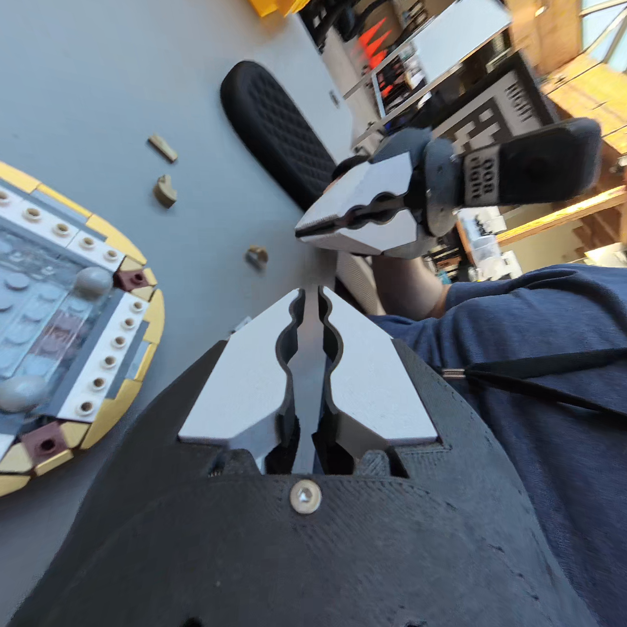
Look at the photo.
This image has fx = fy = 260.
I need to know: is point (471,366) over 39 centimetres from the camera? Yes or no?
no
what is distance of point (222,45) to the camera
Round it. Don't use digits.
twenty-five centimetres
Need the closer of the grey table at (85,102) and point (612,83) to the camera.
the grey table at (85,102)
Along the viewing direction, how far away is point (82,99)? Round it. Don't use digits.
thirteen centimetres
Is the gap between the camera and point (167,448) smaller than 14 centimetres? Yes or no?
yes
Which is further off, point (559,10) or point (72,214)?
point (559,10)
Report the point-to-point distance between point (82,99) and point (72,214). Round it. Don't use digits.
eight centimetres
